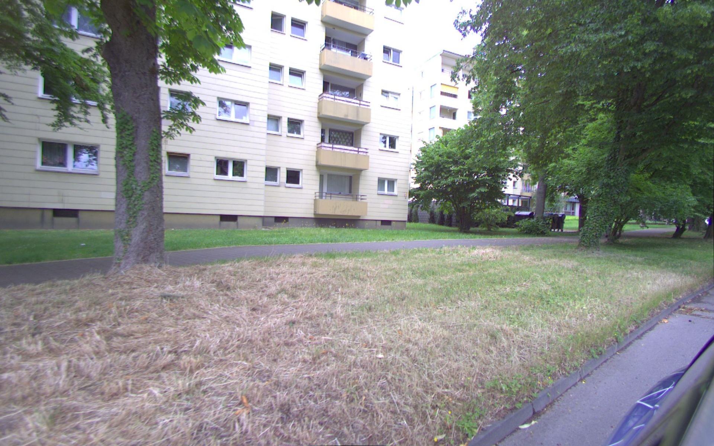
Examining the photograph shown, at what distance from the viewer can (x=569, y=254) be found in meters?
10.5

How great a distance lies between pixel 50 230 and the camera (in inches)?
513

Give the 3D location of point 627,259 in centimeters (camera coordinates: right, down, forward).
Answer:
(737, 105, 988)

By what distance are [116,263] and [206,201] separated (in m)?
12.2

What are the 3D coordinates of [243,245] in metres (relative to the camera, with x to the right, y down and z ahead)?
(-3.21, 0.77, 10.93)

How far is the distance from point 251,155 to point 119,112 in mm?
12805

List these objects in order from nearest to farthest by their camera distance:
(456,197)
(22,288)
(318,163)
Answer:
(22,288) < (318,163) < (456,197)

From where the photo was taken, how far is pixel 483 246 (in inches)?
508

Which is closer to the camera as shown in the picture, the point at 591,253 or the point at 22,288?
the point at 22,288

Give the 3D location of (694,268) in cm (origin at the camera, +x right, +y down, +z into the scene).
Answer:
(831, 116, 896)

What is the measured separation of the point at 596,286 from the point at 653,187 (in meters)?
11.3

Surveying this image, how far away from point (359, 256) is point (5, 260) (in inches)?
285

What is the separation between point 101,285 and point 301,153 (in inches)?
636

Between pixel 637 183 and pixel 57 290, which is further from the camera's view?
pixel 637 183

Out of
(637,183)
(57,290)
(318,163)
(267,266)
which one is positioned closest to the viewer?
(57,290)

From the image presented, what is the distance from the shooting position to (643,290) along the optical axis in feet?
20.8

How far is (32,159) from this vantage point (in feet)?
45.5

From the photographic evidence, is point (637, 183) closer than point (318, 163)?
Yes

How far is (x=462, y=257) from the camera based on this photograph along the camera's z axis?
9.31 m

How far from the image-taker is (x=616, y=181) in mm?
11330

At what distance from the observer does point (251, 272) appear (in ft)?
18.7

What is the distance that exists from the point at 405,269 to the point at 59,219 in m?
14.6

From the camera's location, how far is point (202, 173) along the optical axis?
1663cm
